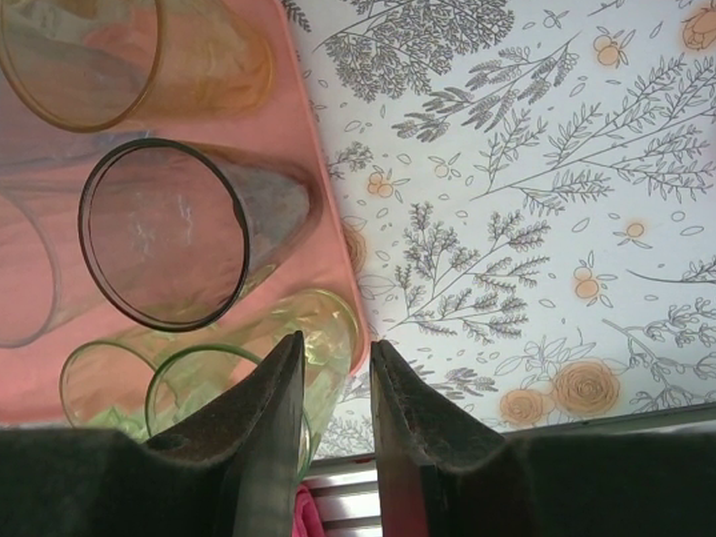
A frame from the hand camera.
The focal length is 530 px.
Query: depth from camera for the floral table at (554, 229)
Result: Its depth is about 31.6 centimetres.
Query: Need depth of the spot at pixel (476, 17) from the camera.
Result: 30.0 centimetres from the camera.
Query: What's the depth to the spot at pixel (27, 369)?
Result: I'd estimate 44.4 centimetres.
Query: At what distance from the camera does the spot at pixel (500, 57) appear?
Result: 30.2 centimetres from the camera.
